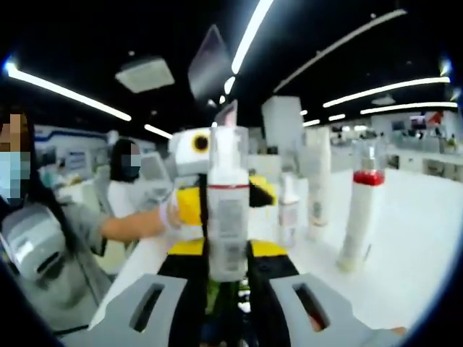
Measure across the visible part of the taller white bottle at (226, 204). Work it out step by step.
Actual span ≈ 2.6 cm
Edges: (208, 204), (248, 204)
Span in the image = 248 - 208 = 40 px
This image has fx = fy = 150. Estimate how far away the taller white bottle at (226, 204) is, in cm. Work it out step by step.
Depth = focal length × actual span / span in the image = 150 × 2.6 / 40 = 9.8 cm
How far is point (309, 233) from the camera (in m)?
0.231
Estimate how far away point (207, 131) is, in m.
0.211
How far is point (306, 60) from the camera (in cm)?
243.4
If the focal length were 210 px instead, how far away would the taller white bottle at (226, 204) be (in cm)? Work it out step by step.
Depth = focal length × actual span / span in the image = 210 × 2.6 / 40 = 13.7 cm
